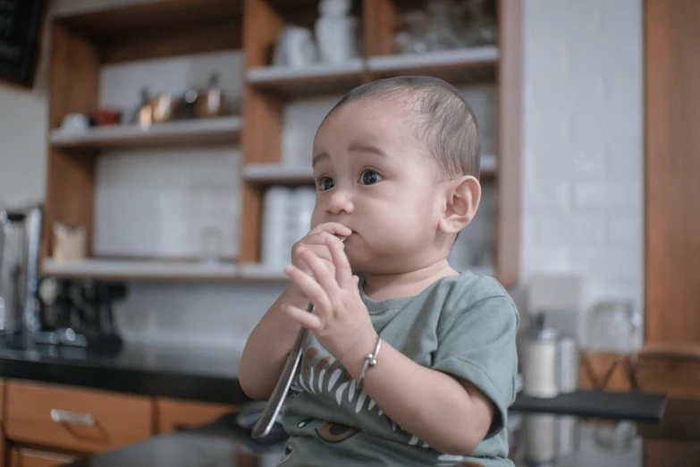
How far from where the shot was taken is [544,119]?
85.8 inches

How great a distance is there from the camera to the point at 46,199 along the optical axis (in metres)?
2.73

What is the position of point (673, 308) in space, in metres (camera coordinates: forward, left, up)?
(1.99, -0.98, -0.23)

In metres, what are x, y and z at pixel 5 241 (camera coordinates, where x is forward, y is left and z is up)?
(2.74, 1.44, -0.03)

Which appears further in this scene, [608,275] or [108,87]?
[108,87]

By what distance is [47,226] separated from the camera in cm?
271

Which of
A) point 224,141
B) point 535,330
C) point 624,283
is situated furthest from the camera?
point 224,141

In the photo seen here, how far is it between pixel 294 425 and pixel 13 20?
2867mm

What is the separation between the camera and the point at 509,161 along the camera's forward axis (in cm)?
201

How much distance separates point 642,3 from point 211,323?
1.96 meters

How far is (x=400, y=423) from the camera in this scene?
1.70ft

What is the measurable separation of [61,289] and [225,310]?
2.21 feet

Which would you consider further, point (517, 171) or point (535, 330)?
point (517, 171)

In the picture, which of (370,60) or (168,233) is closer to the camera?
(370,60)

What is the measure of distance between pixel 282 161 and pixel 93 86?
1074 mm

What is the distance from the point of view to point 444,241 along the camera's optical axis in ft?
1.99

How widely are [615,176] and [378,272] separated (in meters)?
1.71

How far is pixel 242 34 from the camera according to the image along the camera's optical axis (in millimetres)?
2682

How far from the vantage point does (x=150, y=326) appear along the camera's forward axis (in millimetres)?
2828

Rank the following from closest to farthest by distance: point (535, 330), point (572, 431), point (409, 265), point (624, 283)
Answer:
point (409, 265), point (572, 431), point (535, 330), point (624, 283)

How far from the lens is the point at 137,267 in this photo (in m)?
2.51

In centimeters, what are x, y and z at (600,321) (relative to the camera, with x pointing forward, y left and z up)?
(200, -76, -27)

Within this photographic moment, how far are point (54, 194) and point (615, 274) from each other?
2.22 meters
